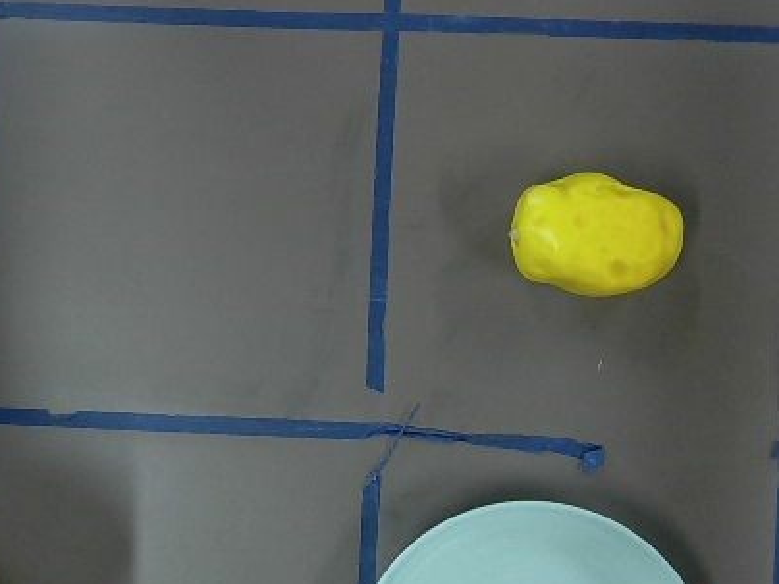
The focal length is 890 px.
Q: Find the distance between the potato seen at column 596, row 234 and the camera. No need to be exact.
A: It's 46 centimetres away.
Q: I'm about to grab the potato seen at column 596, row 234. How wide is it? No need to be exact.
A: Looks like 9 centimetres.
